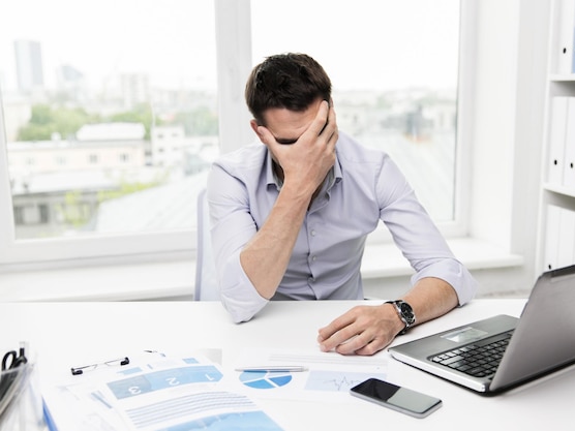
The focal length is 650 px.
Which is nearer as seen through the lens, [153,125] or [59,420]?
[59,420]

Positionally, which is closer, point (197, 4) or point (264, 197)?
point (264, 197)

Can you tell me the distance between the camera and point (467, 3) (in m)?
2.66

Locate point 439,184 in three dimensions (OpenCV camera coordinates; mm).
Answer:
(661, -135, 2805)

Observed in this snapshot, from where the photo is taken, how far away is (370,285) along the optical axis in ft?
8.09

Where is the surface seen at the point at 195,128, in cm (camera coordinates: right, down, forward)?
(-36, -34, 253)

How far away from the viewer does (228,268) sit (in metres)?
1.47

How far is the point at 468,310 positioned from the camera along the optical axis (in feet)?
4.72

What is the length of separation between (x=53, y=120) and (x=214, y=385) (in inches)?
66.7

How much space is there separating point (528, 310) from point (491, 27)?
6.43 feet

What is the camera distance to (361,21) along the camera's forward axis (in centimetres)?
259

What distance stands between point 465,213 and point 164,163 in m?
1.29

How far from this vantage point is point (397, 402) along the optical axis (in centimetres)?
99

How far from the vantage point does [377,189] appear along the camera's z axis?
1.72 metres

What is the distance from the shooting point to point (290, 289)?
1.75 metres

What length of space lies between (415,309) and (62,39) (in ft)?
5.60

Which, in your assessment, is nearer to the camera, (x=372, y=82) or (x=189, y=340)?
(x=189, y=340)

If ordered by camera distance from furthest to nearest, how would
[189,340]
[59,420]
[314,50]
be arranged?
[314,50] > [189,340] > [59,420]

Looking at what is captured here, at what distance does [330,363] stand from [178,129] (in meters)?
1.58

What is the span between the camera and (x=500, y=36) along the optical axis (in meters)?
2.54

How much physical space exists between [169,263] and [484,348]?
161cm

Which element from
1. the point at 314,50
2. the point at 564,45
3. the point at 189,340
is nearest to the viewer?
the point at 189,340

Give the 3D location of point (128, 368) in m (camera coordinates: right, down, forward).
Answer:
(-0.26, 0.25, 1.07)
